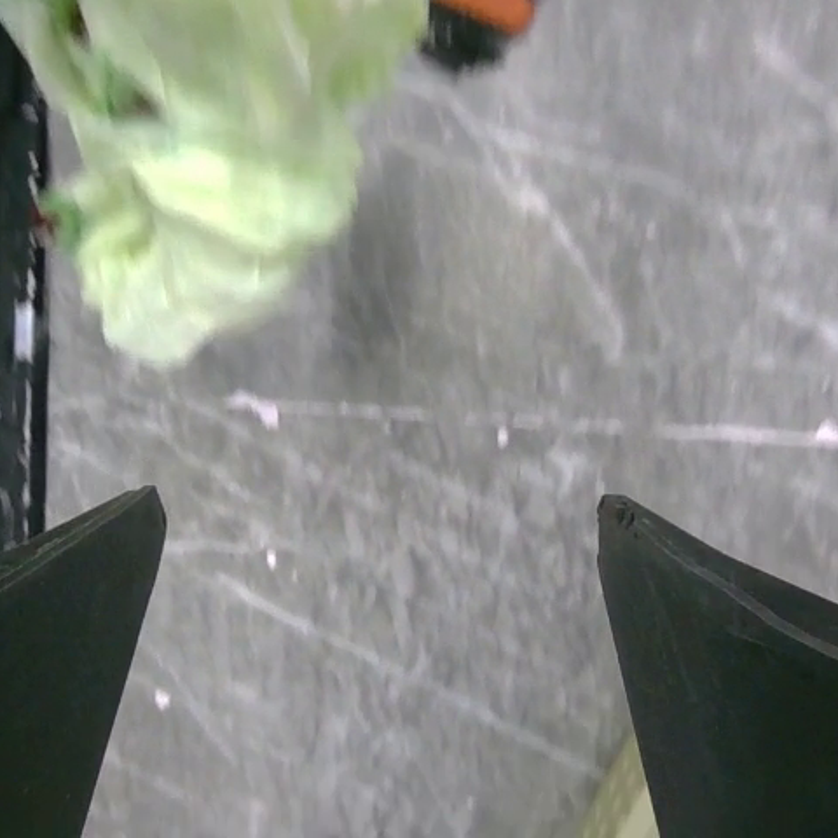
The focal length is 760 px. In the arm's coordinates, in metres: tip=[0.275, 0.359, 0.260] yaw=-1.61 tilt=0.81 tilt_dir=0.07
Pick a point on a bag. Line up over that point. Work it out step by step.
Bag: at (205, 157)
Where the gripper would land: (450, 420)
Gap right in the image: about -0.048 m
Gap up in the image: about 0.080 m
Image right, in the arm's axes = (cos(yaw), sin(yaw)) = (cos(-1.61), sin(-1.61)) = (-0.039, -0.999)
Image up, in the arm's axes = (-sin(yaw), cos(yaw)) = (0.999, -0.039)
Move = gap right * image right + gap up * image up = -0.048 * (-0.039, -0.999) + 0.080 * (0.999, -0.039) = (0.082, 0.045) m
Goal = tip + move = (0.275, 0.359) + (0.082, 0.045) = (0.357, 0.404) m
Length of the move = sqrt(0.082^2 + 0.045^2) = 0.094 m
Lined up already (within 0.02 m)? 0.094 >= 0.02, so no
